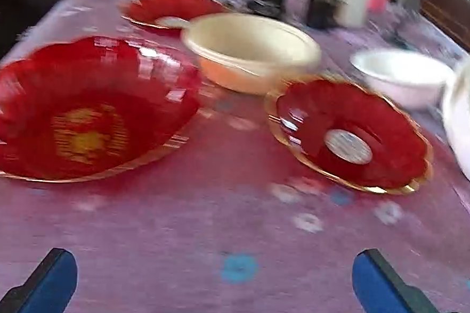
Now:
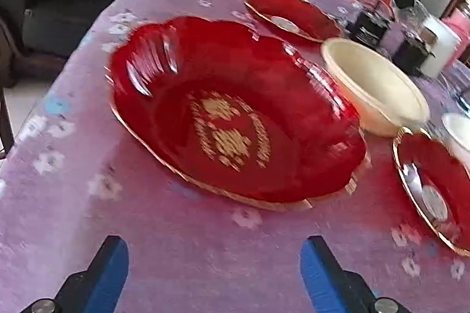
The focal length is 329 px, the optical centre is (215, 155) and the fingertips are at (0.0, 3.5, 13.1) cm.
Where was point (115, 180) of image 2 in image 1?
out of view
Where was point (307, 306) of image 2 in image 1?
[153, 281]
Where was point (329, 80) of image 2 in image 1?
[174, 54]
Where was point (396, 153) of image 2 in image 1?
[271, 104]
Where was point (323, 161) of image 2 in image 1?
[159, 126]
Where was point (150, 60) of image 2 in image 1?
[9, 94]
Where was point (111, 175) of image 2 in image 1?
out of view
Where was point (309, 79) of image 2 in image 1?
[139, 59]
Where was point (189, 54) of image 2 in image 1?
[46, 79]
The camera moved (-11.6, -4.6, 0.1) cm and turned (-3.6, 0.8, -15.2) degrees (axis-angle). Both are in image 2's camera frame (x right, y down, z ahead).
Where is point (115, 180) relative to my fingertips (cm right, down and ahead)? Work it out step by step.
Match in image 1: out of view, so can't triangulate
Depth by eye: about 19.7 cm
Right of the camera: about -6.2 cm
Down from the camera: about 1.6 cm
Offset = (right, down, depth) - fingertips = (-6.2, 1.6, 19.7) - (0.0, 3.5, 13.1) = (-6.2, -1.9, 6.6) cm
Between the fingers? no
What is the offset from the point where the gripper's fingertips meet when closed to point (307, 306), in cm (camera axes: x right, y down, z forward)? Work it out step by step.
Match in image 1: (153, 281)
Lens distortion: too large to triangulate
Depth by eye: about 18.4 cm
Right of the camera: about 5.7 cm
Down from the camera: about 9.5 cm
Offset = (right, down, depth) - fingertips = (5.7, 9.5, 18.4) - (0.0, 3.5, 13.1) = (5.7, 6.0, 5.3) cm
Between the fingers? no
